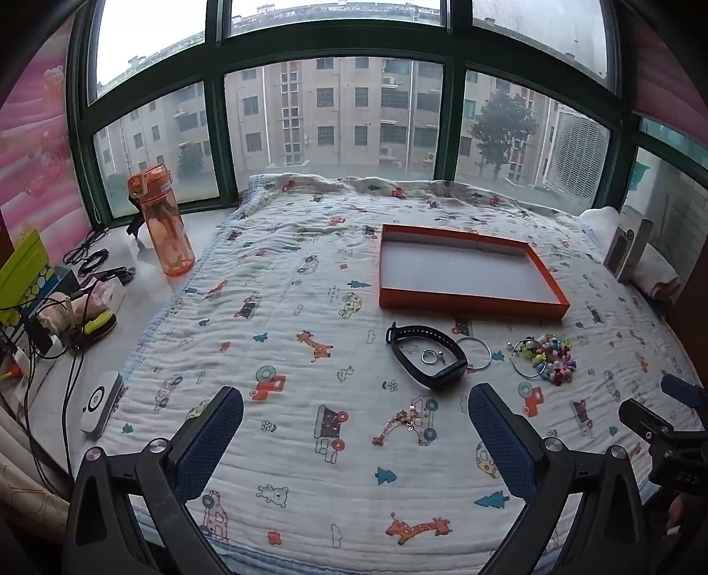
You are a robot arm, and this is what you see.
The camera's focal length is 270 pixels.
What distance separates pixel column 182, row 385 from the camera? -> Somewhere near 26.2cm.
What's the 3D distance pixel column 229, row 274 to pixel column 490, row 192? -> 68.3cm
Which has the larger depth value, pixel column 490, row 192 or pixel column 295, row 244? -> The more distant is pixel column 490, row 192.
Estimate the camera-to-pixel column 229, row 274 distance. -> About 41.6cm from the camera.
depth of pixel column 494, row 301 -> Pixel column 494, row 301 sits about 33.2cm away.
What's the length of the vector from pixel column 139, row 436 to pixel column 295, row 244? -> Roughly 40.2cm.
